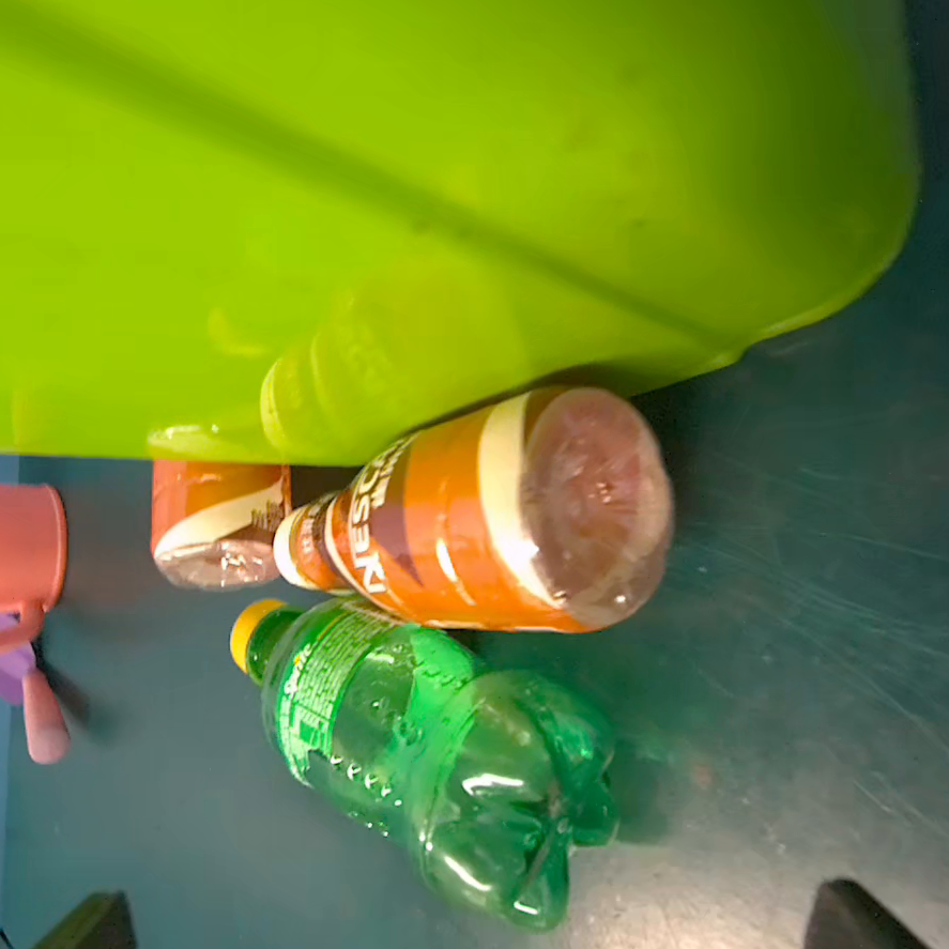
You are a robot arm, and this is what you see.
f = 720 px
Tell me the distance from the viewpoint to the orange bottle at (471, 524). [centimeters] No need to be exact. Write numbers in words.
seventeen centimetres
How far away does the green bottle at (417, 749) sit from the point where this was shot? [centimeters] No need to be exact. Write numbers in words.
nineteen centimetres
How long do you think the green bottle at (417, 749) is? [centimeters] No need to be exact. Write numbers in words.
twelve centimetres
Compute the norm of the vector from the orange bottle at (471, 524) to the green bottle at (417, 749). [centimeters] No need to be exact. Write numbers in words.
six centimetres
